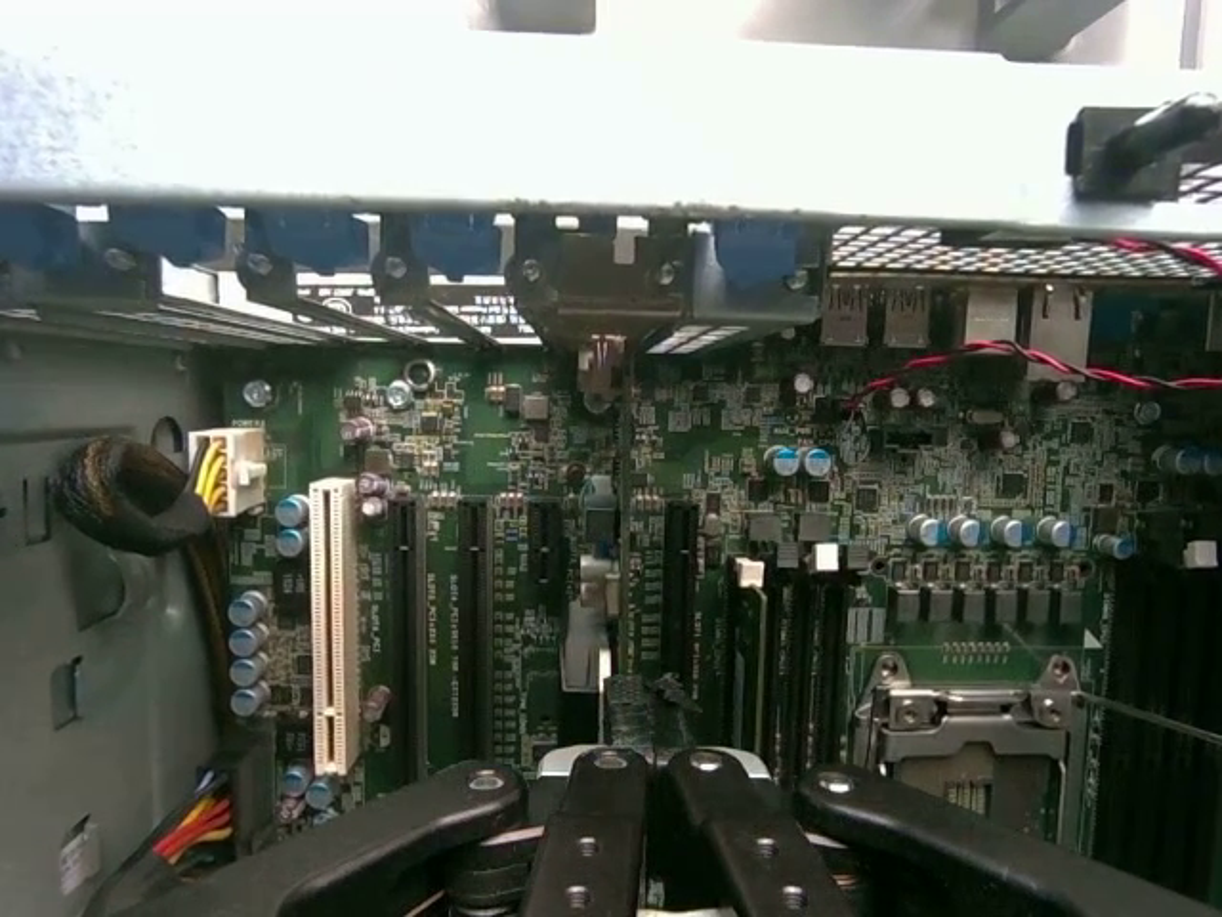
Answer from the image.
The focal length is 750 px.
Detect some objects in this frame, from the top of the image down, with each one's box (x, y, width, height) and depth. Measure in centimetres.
- green motherboard: [225, 329, 944, 519], 22.7 cm
- white power connector: [189, 428, 78, 90], 20.4 cm
- black cable bundle: [53, 436, 159, 120], 16.5 cm
- blue capacitor: [1153, 445, 50, 31], 22.9 cm
- blue capacitor: [802, 447, 30, 33], 22.1 cm
- white expansion slot: [307, 478, 54, 298], 21.4 cm
- blue capacitor: [273, 495, 36, 34], 21.8 cm
- black memory slot: [454, 497, 39, 263], 22.7 cm
- black memory slot: [388, 497, 40, 286], 22.9 cm
- black memory slot: [527, 497, 42, 122], 22.3 cm
- black memory slot: [661, 501, 38, 185], 22.4 cm
- blue capacitor: [275, 529, 32, 29], 21.8 cm
- black memory slot: [808, 577, 42, 187], 23.0 cm
- blue capacitor: [227, 590, 40, 37], 22.0 cm
- blue capacitor: [227, 623, 42, 34], 22.0 cm
- blue capacitor: [229, 651, 40, 37], 22.0 cm
- blue capacitor: [229, 682, 40, 34], 22.1 cm
- blue capacitor: [281, 764, 32, 33], 22.5 cm
- blue capacitor: [306, 776, 32, 34], 22.5 cm

